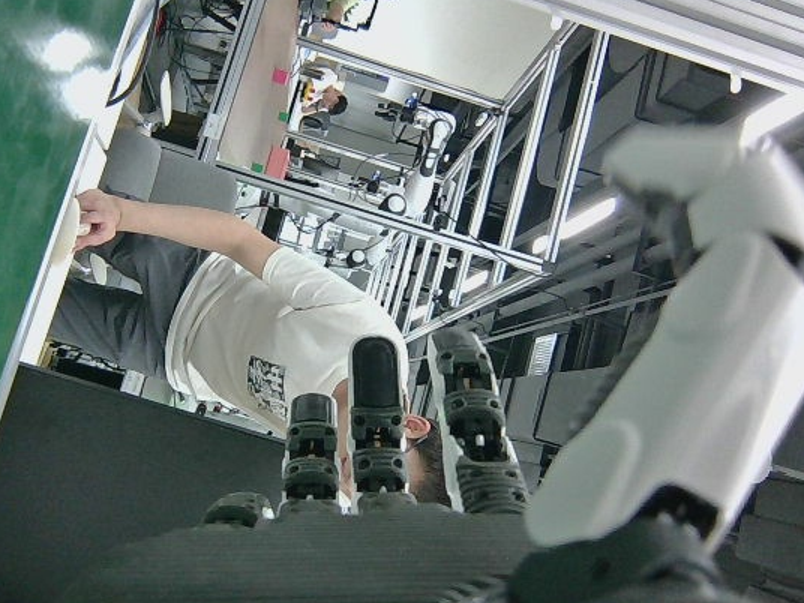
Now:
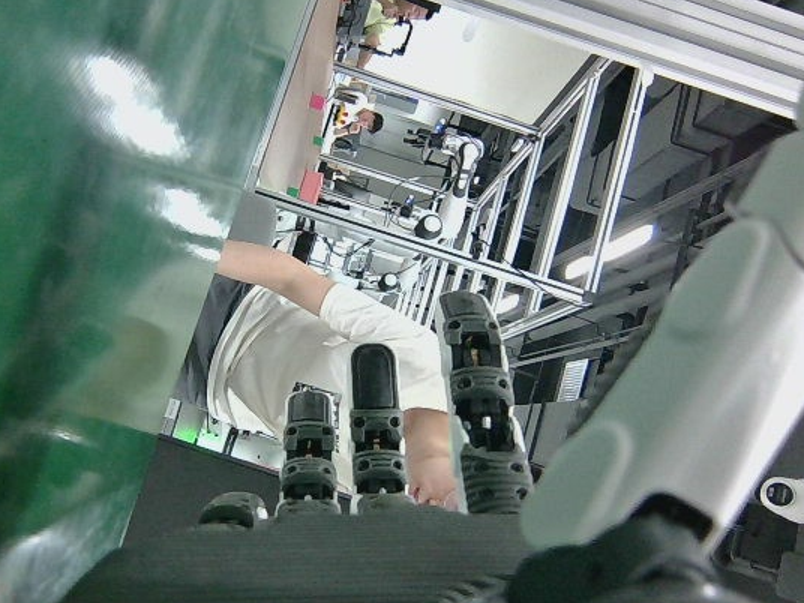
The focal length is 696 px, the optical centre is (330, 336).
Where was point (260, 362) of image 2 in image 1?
[217, 333]
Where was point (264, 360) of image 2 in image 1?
[222, 331]
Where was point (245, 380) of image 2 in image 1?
[203, 351]
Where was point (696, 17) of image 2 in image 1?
out of view
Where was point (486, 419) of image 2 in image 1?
moved
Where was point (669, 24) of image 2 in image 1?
out of view
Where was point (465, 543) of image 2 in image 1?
on the gripper
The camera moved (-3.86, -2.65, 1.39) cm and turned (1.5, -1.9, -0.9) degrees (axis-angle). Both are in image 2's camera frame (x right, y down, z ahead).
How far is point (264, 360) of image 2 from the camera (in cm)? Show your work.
In image 1: (222, 331)
Lens distortion: small
Without the rotation = (222, 331) rotated by (-1.5, 1.9, 0.9) degrees = (245, 348)
Disparity in x = 245 - 264 = -19 px
Pixels from centre = 245 - 330 = -85 px
Depth = (focal length * move right - pixels from centre * move ahead) / disparity = (696 * (-3.86) - (-85) * 1.39) / (-19) = (-2686.56 - (-118.15)) / (-19) = -2568.41 / (-19) = 135.2 cm
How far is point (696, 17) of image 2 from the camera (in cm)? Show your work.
In image 1: out of view, so can't triangulate
Depth: about 47.7 cm
